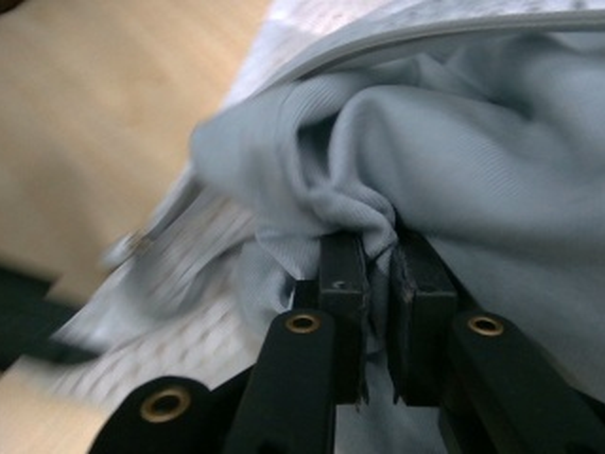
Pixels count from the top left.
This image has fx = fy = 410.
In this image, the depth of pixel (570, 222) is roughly 0.08 m.
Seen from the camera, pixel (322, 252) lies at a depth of 0.09 m.
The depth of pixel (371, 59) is 0.10 m.
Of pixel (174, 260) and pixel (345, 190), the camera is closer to pixel (345, 190).
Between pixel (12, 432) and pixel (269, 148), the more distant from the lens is pixel (12, 432).
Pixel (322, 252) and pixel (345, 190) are 0.02 m apart.
